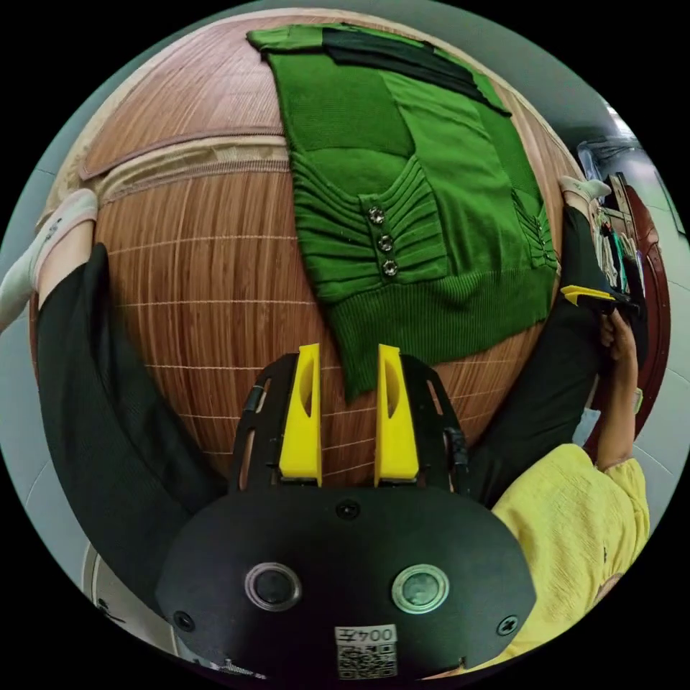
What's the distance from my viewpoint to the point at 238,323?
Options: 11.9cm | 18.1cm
18.1cm
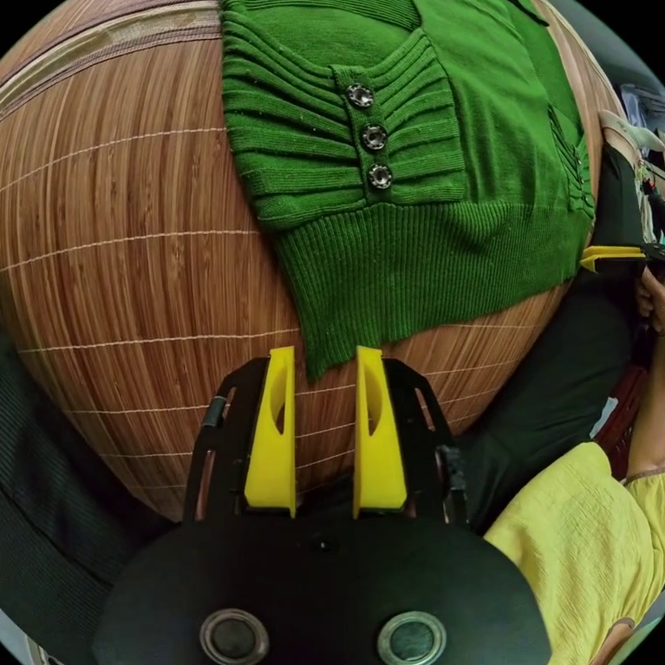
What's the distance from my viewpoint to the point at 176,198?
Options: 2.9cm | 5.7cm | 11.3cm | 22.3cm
11.3cm
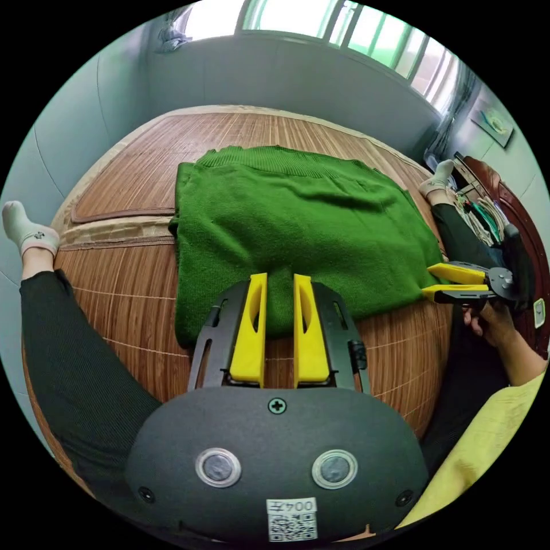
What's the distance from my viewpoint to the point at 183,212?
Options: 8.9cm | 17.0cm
17.0cm
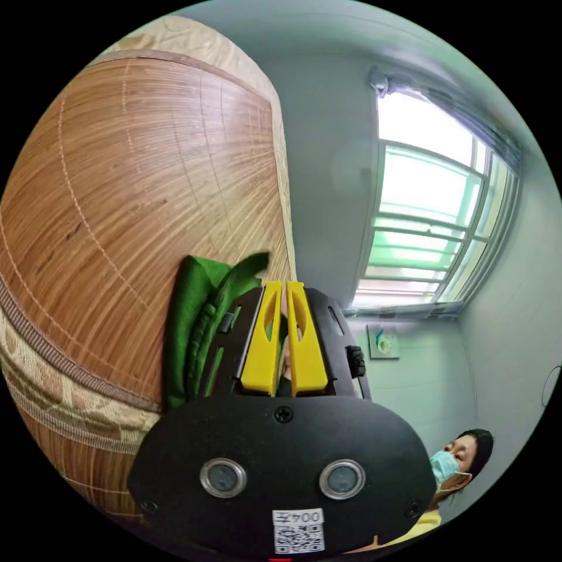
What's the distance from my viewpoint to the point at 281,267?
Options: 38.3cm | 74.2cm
74.2cm
